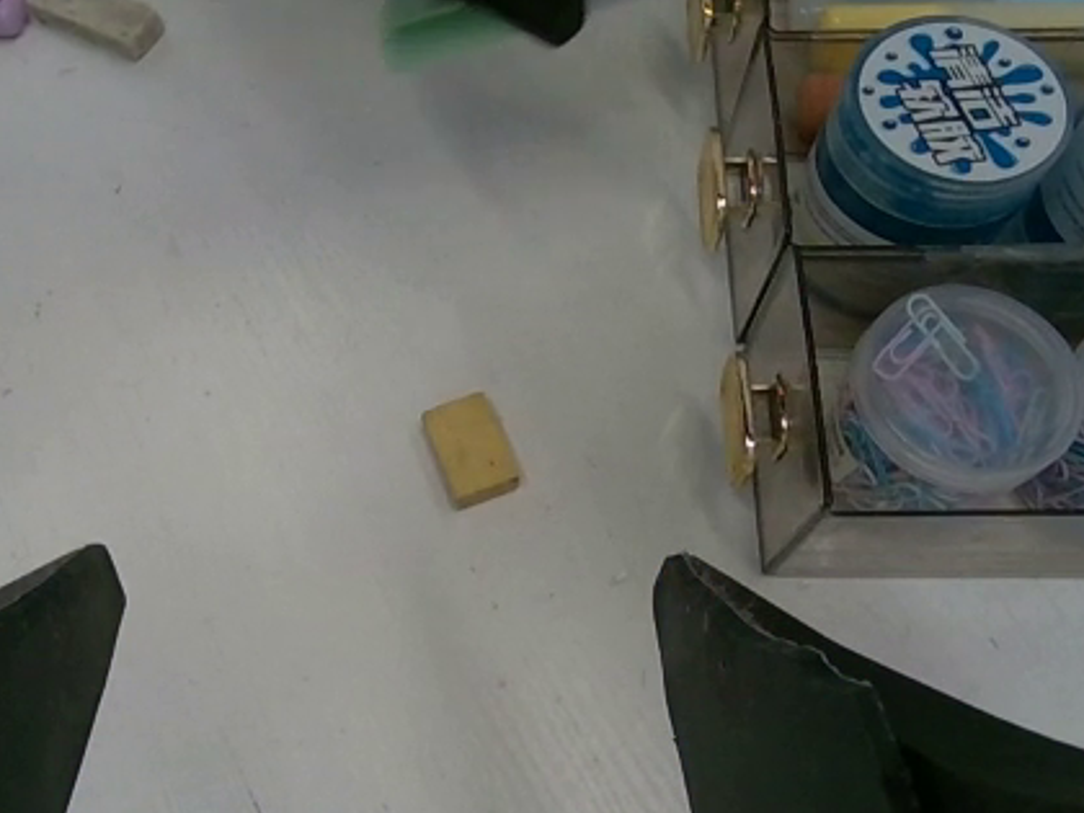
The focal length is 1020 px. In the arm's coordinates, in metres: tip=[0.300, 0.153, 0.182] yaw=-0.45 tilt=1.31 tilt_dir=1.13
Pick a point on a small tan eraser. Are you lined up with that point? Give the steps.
Small tan eraser: pixel (473, 452)
Spot straight below the gripper: (424, 752)
Error right in the picture ≈ 0.016 m
Error up in the picture ≈ 0.090 m
Picture right, in the arm's axes = (cos(yaw), sin(yaw)) = (cos(-0.45), sin(-0.45)) = (0.900, -0.435)
Picture up, in the arm's axes = (-sin(yaw), cos(yaw)) = (0.435, 0.900)
Move = error right * picture right + error up * picture up = 0.016 * (0.900, -0.435) + 0.090 * (0.435, 0.900) = (0.054, 0.074) m
Target = tip + move = (0.300, 0.153) + (0.054, 0.074) = (0.354, 0.227) m
Length of the move = sqrt(0.054^2 + 0.074^2) = 0.092 m
Lined up (within 0.02 m)? 0.092 >= 0.02, so no
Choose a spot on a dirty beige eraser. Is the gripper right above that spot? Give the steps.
Dirty beige eraser: pixel (107, 19)
Spot straight below the gripper: (424, 752)
Error right in the picture ≈ -0.128 m
Error up in the picture ≈ 0.283 m
Picture right, in the arm's axes = (cos(yaw), sin(yaw)) = (cos(-0.45), sin(-0.45)) = (0.900, -0.435)
Picture up, in the arm's axes = (-sin(yaw), cos(yaw)) = (0.435, 0.900)
Move = error right * picture right + error up * picture up = -0.128 * (0.900, -0.435) + 0.283 * (0.435, 0.900) = (0.008, 0.310) m
Target = tip + move = (0.300, 0.153) + (0.008, 0.310) = (0.308, 0.463) m
Length of the move = sqrt(0.008^2 + 0.310^2) = 0.310 m
Lined up (within 0.02 m)? 0.310 >= 0.02, so no
